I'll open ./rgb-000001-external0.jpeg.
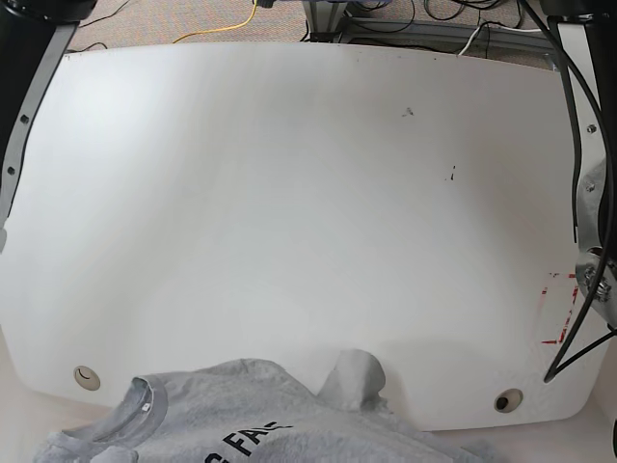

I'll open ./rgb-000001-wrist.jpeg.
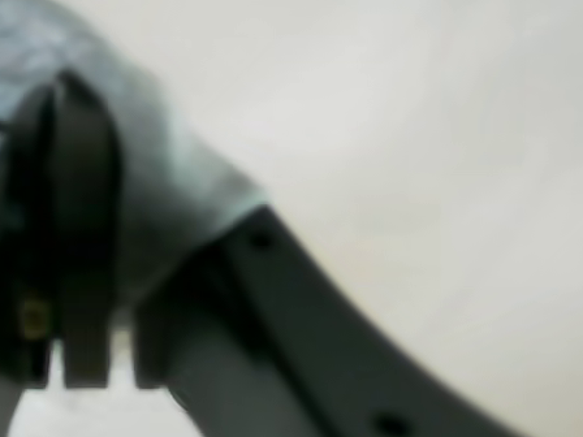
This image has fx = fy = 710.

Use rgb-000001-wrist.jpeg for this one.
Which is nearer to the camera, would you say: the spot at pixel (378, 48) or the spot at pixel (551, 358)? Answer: The spot at pixel (378, 48).
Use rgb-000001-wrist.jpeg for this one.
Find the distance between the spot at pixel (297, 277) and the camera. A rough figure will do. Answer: 3 inches.
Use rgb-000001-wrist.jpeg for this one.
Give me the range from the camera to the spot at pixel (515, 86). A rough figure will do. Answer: 22 inches.
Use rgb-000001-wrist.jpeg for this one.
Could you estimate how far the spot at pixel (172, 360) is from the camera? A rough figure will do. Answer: 4 inches.
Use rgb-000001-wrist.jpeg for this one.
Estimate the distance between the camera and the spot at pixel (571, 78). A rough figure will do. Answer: 21 inches.
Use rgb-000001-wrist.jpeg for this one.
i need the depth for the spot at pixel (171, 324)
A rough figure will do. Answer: 4 inches.
